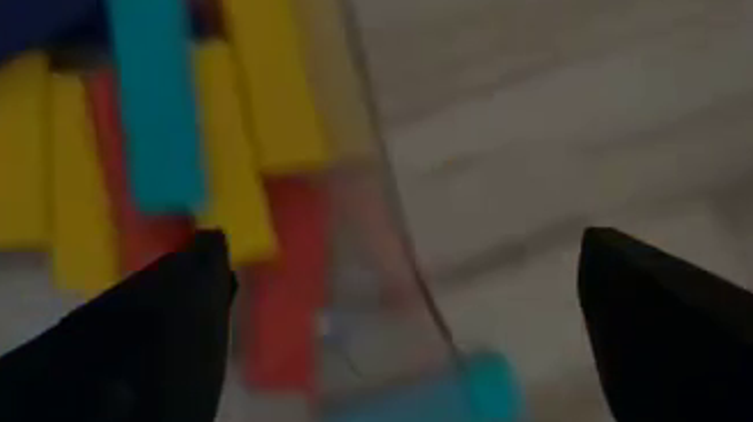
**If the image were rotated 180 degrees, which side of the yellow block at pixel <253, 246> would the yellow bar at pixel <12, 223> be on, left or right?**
Right.

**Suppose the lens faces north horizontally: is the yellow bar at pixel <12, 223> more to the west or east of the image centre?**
West.

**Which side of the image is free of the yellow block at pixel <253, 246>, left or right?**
Right.

